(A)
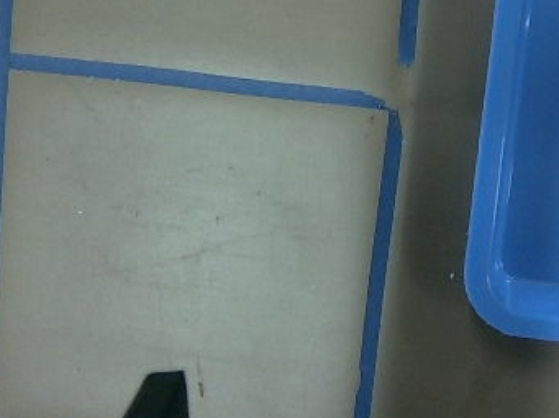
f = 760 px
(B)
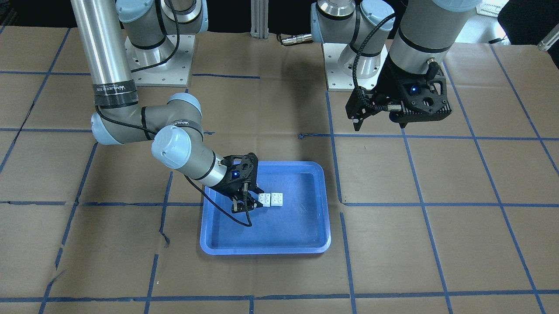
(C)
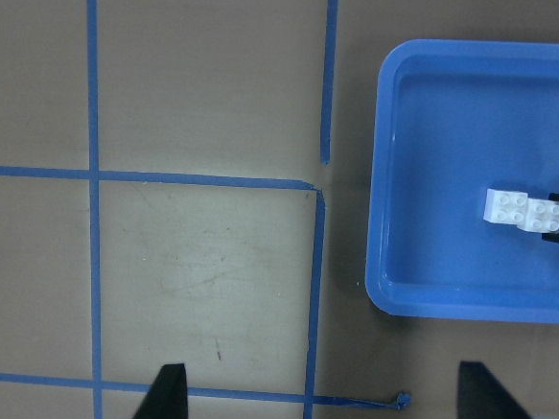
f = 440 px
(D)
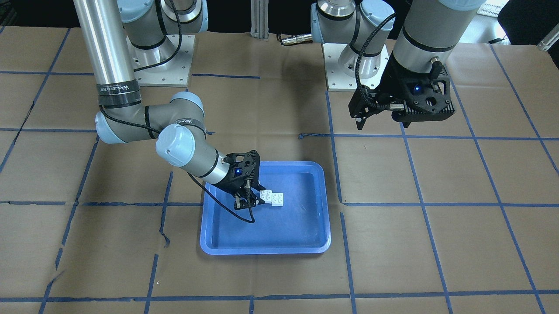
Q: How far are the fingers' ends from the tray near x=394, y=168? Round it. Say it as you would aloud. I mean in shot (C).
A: thirty-two centimetres
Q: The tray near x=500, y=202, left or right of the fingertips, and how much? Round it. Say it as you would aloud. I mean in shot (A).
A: right by seven centimetres
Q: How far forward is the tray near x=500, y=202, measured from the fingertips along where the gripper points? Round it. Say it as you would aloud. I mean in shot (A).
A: thirty centimetres
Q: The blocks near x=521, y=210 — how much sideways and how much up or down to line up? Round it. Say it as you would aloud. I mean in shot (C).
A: right by twenty-two centimetres; up by three centimetres
